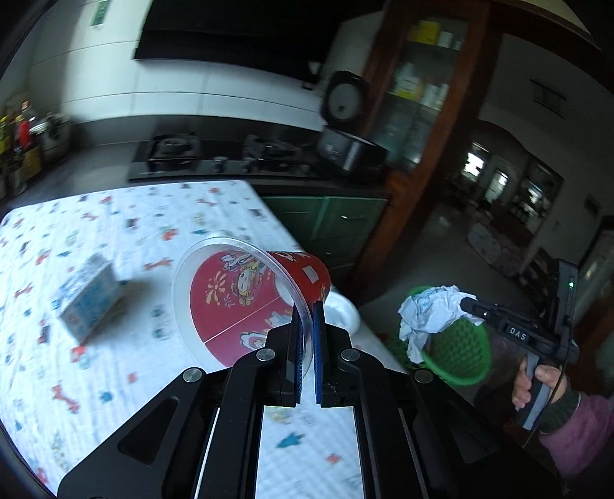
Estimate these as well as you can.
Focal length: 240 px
1. How much farther off is the surface at [446, 281] than the surface at [372, 343]? A rough figure will do. Write numbers in words.
One thousand seven hundred ninety-six millimetres.
2. Of the surface at [328, 422] and the surface at [279, 161], which sits deeper in the scene?
The surface at [279, 161].
3. How far back from the lens is the surface at [454, 213]? A rough figure will do. Write numbers in words.
Four thousand five hundred sixty-seven millimetres.
4. how far away is the surface at [474, 230] from the surface at [372, 343]
A rough figure will do. Write numbers in words.
Three thousand nine hundred eighty-seven millimetres.
